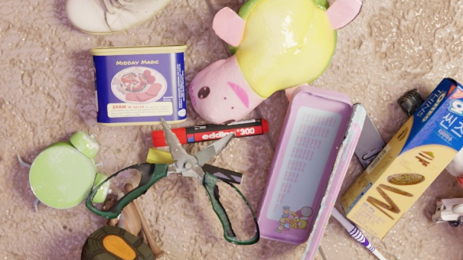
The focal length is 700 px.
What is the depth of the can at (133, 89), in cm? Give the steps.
Opposite edges: (95, 83), (185, 83)
Actual size ~ 11.0 cm
Apparent size = 185 - 95 = 90 px
Depth = focal length * actual size / apparent size = 700 * 11.0 / 90 = 85.6 cm
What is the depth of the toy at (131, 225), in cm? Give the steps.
Opposite edges: (125, 184), (158, 258)
Actual size ~ 10.3 cm
Apparent size = sqrt((158 - 125)**2 + (258 - 184)**2) = 81 px
Depth = focal length * actual size / apparent size = 700 * 10.3 / 81 = 89.0 cm
